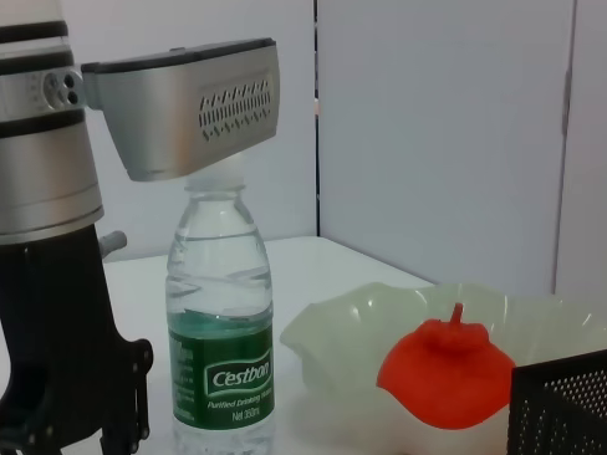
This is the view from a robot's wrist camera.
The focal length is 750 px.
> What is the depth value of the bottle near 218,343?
0.400 metres.
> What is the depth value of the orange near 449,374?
0.427 metres.
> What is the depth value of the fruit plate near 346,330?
0.534 metres.
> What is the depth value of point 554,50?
0.582 metres.
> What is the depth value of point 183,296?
0.401 metres.
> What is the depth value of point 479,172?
0.676 metres.
